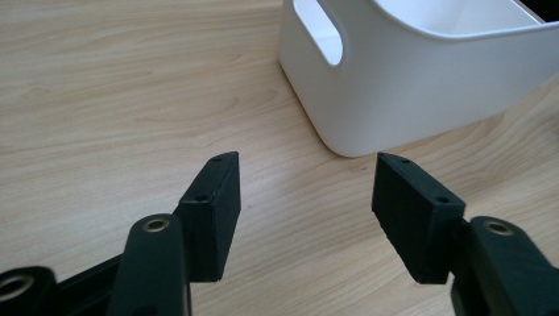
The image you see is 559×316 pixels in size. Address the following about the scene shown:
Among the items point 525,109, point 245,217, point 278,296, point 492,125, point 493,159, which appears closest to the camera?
point 278,296

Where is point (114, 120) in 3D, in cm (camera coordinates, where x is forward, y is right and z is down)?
(26.2, -15.3, -3.5)

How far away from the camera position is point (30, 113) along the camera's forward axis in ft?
0.829

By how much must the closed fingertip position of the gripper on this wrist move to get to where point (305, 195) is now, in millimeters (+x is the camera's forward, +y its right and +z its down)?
(141, 13, 26)

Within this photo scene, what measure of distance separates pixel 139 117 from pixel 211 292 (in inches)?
6.70

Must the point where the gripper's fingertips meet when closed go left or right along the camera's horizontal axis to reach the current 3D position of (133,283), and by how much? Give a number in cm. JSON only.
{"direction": "left", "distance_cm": 3.6}

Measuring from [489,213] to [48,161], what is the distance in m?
0.401

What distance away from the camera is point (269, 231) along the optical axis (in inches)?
9.23

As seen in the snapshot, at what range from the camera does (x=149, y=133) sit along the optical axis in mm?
261

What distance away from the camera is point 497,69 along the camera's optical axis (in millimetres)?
202

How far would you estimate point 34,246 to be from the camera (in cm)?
20.3

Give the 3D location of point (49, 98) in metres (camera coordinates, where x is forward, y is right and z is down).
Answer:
(0.263, -0.214, -0.056)

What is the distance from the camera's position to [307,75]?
256 millimetres

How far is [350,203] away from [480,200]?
138 mm

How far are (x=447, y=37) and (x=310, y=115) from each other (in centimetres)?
14.4

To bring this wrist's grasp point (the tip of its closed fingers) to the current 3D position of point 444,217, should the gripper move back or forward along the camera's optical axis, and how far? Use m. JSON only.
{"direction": "back", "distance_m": 0.043}

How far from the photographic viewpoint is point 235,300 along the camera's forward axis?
0.676ft

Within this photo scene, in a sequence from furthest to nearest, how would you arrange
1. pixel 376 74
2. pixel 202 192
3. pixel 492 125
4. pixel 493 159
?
pixel 492 125
pixel 493 159
pixel 376 74
pixel 202 192

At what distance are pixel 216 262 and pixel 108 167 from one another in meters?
0.207

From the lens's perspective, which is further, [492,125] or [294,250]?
[492,125]

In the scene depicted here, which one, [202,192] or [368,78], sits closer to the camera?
[202,192]

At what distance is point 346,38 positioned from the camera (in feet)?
0.615

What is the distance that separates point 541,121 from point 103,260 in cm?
49.1

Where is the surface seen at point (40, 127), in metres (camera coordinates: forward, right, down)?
(0.248, -0.209, -0.027)

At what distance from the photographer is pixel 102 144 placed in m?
0.249

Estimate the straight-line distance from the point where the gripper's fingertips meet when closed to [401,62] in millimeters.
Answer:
102

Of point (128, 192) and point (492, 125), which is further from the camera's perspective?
point (492, 125)
